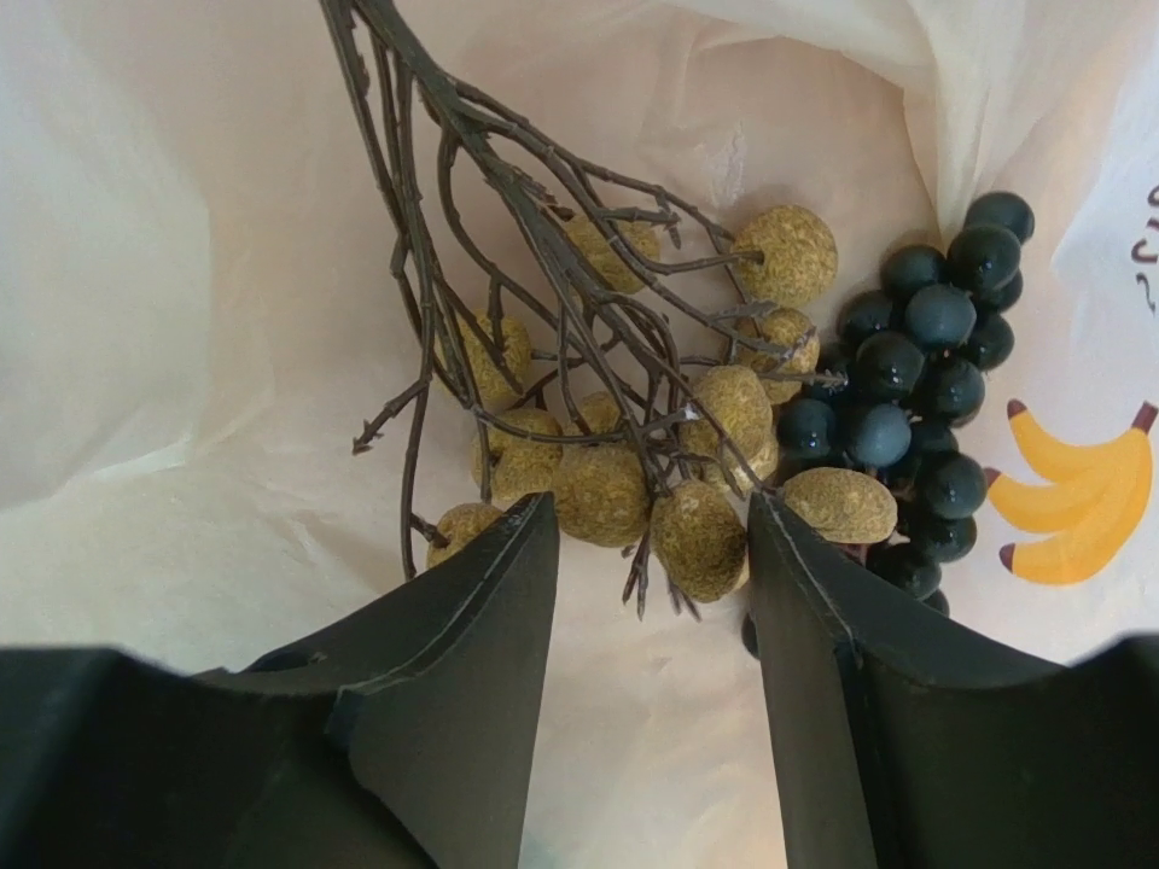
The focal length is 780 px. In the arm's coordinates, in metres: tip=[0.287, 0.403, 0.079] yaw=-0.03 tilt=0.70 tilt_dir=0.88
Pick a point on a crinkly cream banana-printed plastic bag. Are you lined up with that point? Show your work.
Crinkly cream banana-printed plastic bag: pixel (105, 272)
Where the gripper would land if it went straight down: (621, 500)
Error right in the picture ≈ -0.085 m
Error up in the picture ≈ 0.046 m
Picture right, in the arm's axes = (cos(yaw), sin(yaw)) = (cos(-0.03), sin(-0.03)) = (1.000, -0.030)
Picture up, in the arm's axes = (-sin(yaw), cos(yaw)) = (0.030, 1.000)
Move = error right × picture right + error up × picture up = -0.085 × (1.000, -0.030) + 0.046 × (0.030, 1.000) = (-0.084, 0.049) m
New position = tip + move = (0.287, 0.403) + (-0.084, 0.049) = (0.203, 0.452) m
Length of the move = √((-0.084)² + 0.049²) = 0.097 m
Lined up (within 0.02 m)? 0.097 ≥ 0.02, so no
